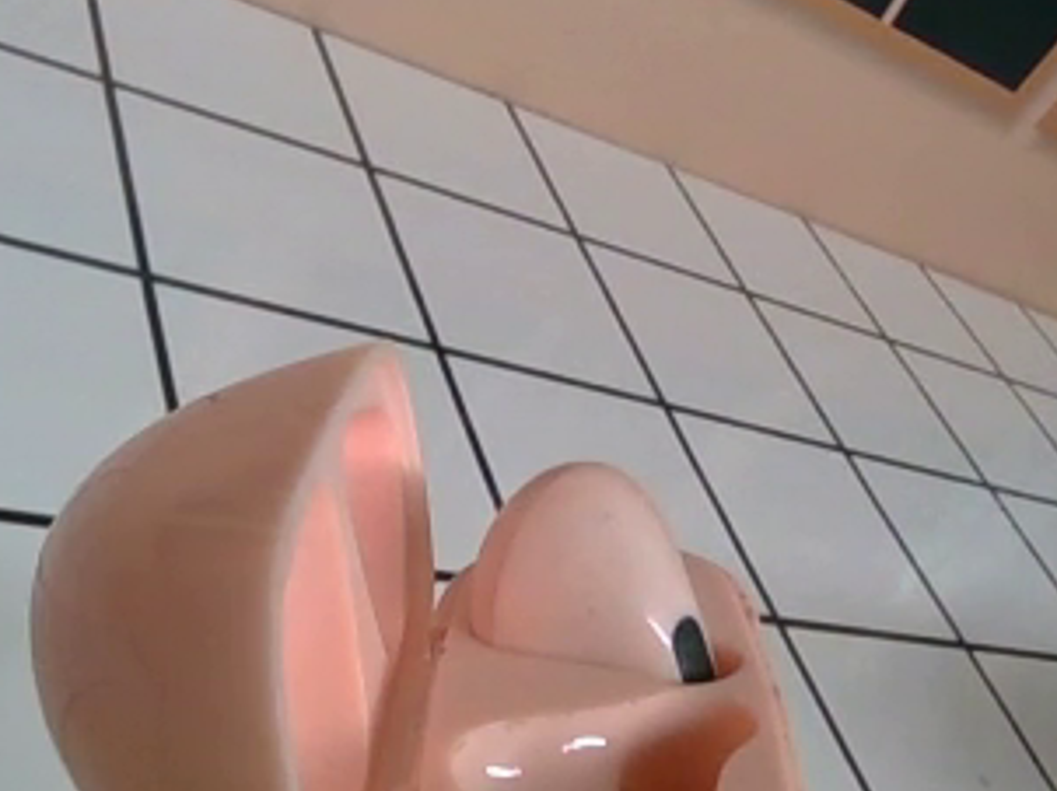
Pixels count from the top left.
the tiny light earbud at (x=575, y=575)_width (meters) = 0.012
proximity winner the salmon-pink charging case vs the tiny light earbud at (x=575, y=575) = salmon-pink charging case
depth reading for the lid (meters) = 0.061
